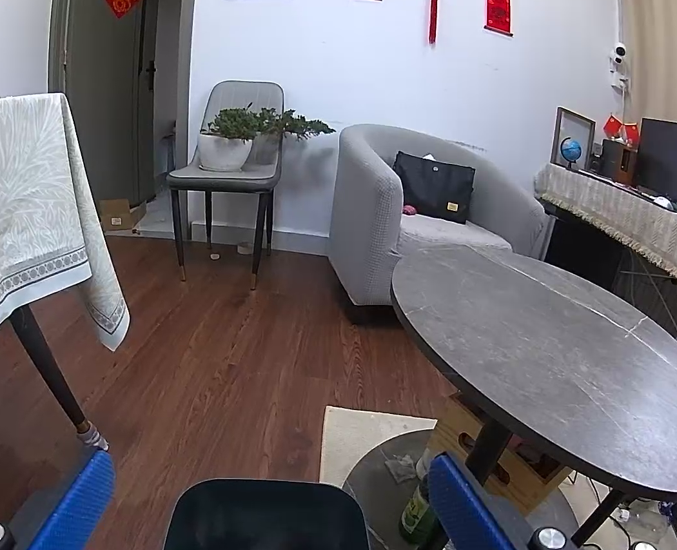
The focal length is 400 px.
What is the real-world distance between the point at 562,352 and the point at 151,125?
9.518ft

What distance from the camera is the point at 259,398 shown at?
3.156 feet

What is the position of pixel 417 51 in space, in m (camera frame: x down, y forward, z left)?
(-1.040, 1.612, -0.403)

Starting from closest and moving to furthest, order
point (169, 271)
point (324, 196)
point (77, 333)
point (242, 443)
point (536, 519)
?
point (536, 519), point (242, 443), point (77, 333), point (169, 271), point (324, 196)

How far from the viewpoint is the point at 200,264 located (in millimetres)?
1697

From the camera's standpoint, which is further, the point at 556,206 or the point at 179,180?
the point at 556,206

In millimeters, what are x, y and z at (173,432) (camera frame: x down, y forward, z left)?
(356, 794, 373)

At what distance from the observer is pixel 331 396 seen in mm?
1010

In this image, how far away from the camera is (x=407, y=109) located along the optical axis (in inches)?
67.61

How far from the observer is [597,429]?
0.238 m

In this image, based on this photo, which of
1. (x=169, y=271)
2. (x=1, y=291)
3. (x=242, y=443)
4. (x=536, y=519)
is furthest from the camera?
(x=169, y=271)

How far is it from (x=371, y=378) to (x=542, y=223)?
85.2cm

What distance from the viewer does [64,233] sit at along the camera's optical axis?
17.82 inches

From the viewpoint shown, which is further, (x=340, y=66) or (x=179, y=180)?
(x=340, y=66)

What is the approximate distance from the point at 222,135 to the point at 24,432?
3.919 ft

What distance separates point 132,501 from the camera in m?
0.600

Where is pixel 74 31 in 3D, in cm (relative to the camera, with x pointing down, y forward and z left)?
(-154.2, 162.5, 141.7)

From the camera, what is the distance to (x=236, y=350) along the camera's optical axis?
3.731 ft

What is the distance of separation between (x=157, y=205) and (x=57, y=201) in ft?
7.668

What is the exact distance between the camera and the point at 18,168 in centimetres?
36.6

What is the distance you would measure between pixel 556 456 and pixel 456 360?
0.109 meters

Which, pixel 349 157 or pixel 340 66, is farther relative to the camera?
pixel 340 66

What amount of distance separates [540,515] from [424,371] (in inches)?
24.74
